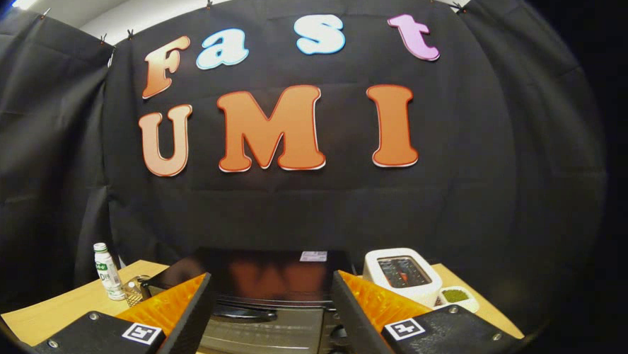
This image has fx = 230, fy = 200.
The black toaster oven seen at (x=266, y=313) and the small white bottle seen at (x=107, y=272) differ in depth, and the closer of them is the black toaster oven.
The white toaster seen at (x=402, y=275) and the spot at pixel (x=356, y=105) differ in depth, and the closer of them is the white toaster seen at (x=402, y=275).
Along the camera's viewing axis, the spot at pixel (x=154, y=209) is 71.4 cm out.
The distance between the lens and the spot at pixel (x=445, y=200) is 68.6 cm.
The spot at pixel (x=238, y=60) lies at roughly 70.0 cm from the camera.
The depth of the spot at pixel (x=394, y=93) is 68.8 cm.
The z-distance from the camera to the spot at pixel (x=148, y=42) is 71.8 cm.
